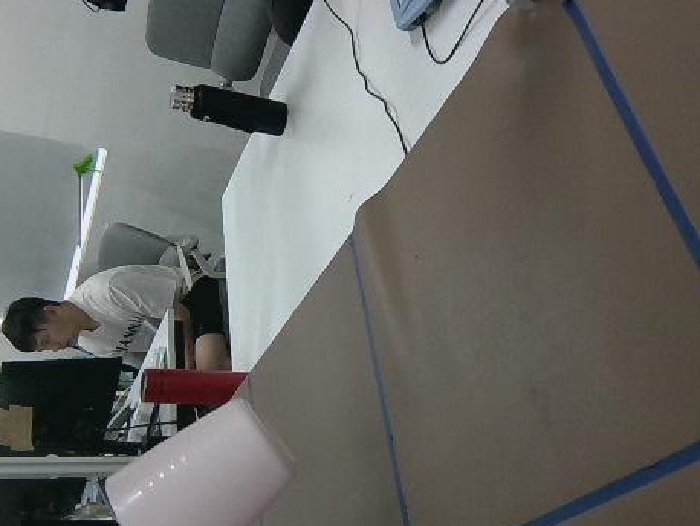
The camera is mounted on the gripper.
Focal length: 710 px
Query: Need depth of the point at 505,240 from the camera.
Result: 58.8 cm
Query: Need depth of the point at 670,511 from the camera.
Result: 41.6 cm
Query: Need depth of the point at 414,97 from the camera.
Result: 97.4 cm
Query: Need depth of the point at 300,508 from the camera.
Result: 91.8 cm
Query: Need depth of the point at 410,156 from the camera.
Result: 75.0 cm
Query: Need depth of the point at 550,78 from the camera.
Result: 55.7 cm
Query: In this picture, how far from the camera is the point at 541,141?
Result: 55.8 cm
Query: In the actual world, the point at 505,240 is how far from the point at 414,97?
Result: 44.1 cm
